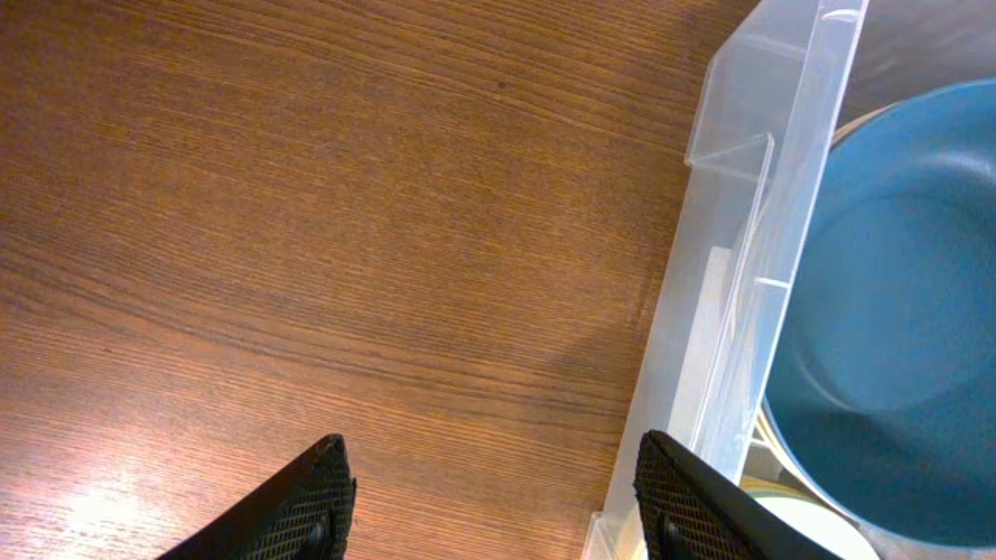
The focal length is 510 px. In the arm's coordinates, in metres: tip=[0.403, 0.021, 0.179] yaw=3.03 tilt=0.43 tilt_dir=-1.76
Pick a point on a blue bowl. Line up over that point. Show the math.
Blue bowl: at (883, 371)
Where the gripper would land: (485, 332)
Offset right in the image ≈ 0.212 m
Offset up in the image ≈ -0.016 m
Image right, in the arm's axes = (cos(yaw), sin(yaw)) = (cos(3.03), sin(3.03)) = (-0.994, 0.111)
Image up, in the arm's axes = (-sin(yaw), cos(yaw)) = (-0.111, -0.994)
Move = offset right × image right + offset up × image up = 0.212 × (-0.994, 0.111) + (-0.016) × (-0.111, -0.994) = (-0.209, 0.039) m
New position = tip + move = (0.403, 0.021) + (-0.209, 0.039) = (0.194, 0.060) m
Distance to move = √((-0.209)² + 0.039²) = 0.213 m
Lined up before moving (within 0.02 m)? 0.213 ≥ 0.02, so no
